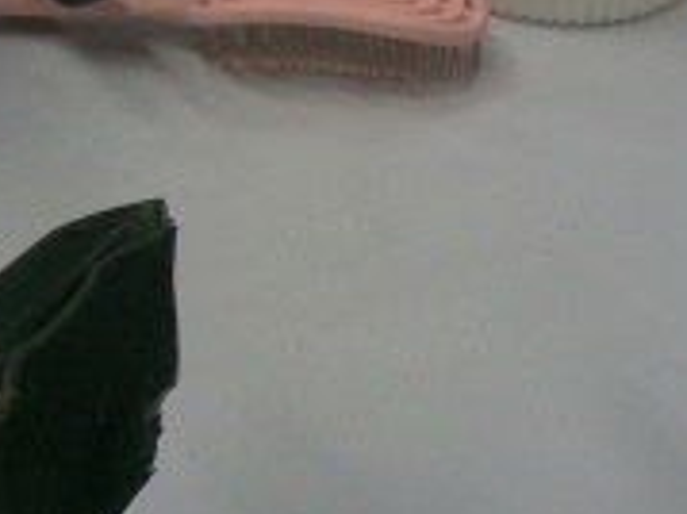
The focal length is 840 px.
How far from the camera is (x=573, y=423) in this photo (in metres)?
0.199

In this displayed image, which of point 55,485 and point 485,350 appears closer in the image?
point 55,485

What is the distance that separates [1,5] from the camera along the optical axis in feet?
1.159

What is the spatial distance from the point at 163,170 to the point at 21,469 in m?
0.230

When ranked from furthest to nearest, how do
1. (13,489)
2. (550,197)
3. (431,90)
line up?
(431,90)
(550,197)
(13,489)

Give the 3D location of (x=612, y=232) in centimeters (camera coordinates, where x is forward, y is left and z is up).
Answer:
(24.9, -8.3, 0.8)

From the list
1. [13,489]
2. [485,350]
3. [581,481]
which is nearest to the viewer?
[13,489]

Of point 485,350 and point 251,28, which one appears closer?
point 485,350

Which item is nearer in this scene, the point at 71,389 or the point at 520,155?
the point at 71,389

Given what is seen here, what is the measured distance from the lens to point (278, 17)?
1.000 ft

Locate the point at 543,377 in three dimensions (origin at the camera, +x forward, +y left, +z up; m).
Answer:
(0.210, -0.051, -0.031)

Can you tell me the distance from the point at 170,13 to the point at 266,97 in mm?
54

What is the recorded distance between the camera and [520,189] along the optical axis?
26.8 centimetres

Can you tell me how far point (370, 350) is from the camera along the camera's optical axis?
222 mm

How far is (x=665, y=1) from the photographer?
35.1cm

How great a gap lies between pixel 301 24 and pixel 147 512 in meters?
0.182

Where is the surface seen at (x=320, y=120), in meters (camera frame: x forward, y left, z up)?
(0.307, 0.008, 0.050)

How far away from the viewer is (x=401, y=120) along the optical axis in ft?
0.996

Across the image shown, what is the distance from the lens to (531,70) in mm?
325

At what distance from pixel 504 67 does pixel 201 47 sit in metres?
0.127

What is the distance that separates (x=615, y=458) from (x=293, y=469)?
0.243 ft

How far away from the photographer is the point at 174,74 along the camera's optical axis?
1.113ft

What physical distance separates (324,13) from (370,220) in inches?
3.38
